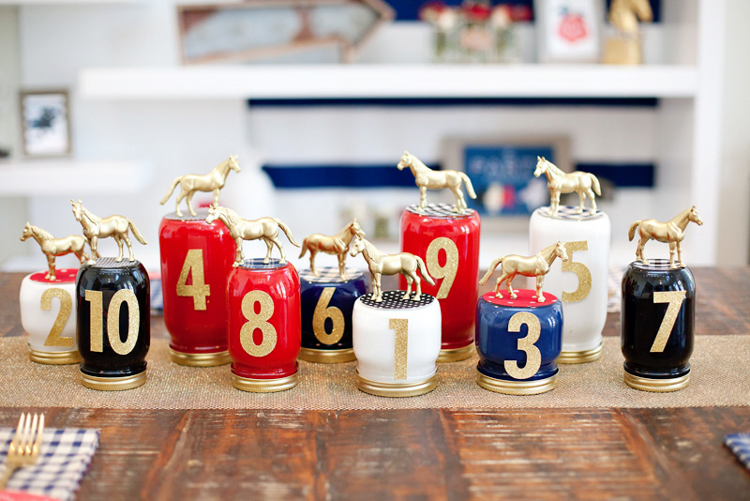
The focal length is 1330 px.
Width-wise, the red jar with gold number at (x=446, y=269) comes in at 0.09 m.
The length of the black painted jar at (x=113, y=324) is about 0.14 m.
In the real world, the longest dimension of the gold horse figurine at (x=251, y=232) is about 0.10 m.
The object referred to as the white painted jar at (x=576, y=275) is roughly 0.18 m long.
The gold jar lid at (x=397, y=387) lies at roughly 1.38 m from the camera.
